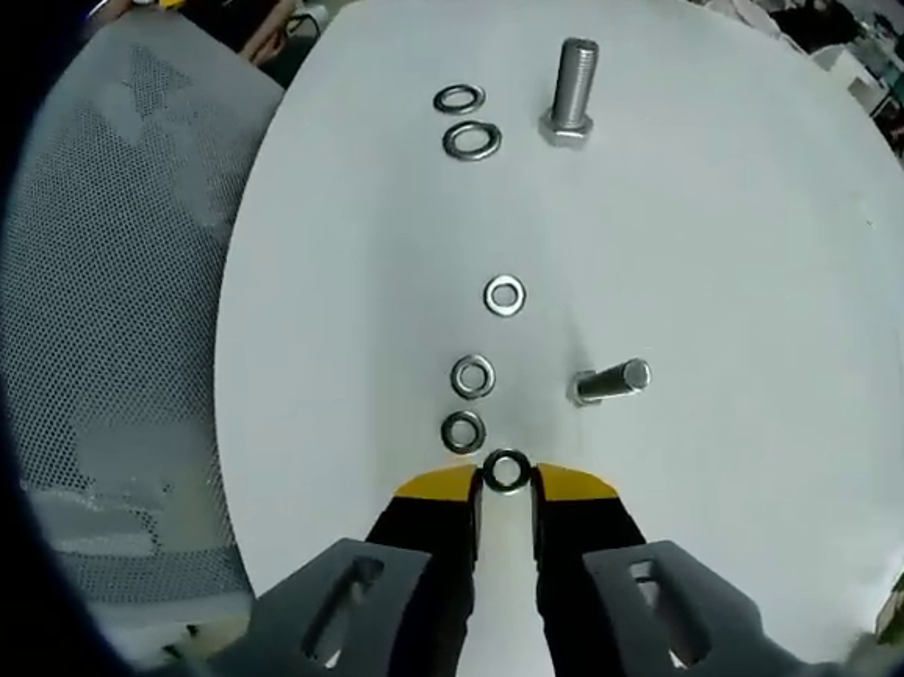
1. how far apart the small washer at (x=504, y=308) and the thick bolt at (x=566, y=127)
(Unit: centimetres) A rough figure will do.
The Euclidean distance from the small washer at (x=504, y=308) to the thick bolt at (x=566, y=127) measures 12 cm.
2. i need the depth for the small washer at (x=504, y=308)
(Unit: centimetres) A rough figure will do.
The estimated depth of the small washer at (x=504, y=308) from the camera is 15 cm.
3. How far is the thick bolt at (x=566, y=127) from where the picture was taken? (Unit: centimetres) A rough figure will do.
The thick bolt at (x=566, y=127) is at a depth of 17 cm.
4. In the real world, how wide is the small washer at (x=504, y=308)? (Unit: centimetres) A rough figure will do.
The span of the small washer at (x=504, y=308) from edge to edge is 2 cm.
